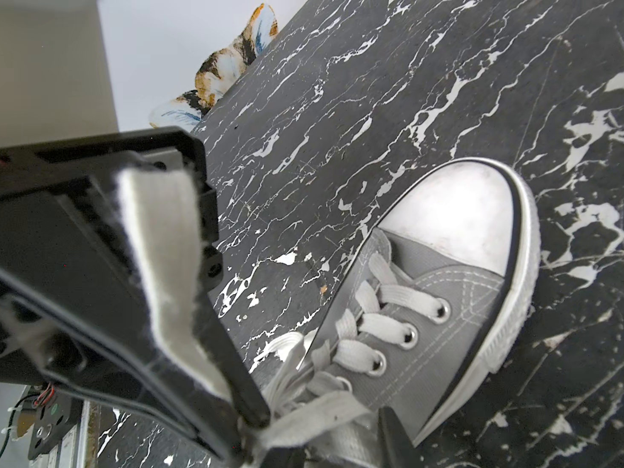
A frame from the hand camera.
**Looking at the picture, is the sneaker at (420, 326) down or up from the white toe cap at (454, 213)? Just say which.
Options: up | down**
down

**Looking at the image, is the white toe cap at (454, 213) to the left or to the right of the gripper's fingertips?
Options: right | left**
right

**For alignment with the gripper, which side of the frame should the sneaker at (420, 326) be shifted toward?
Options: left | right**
left

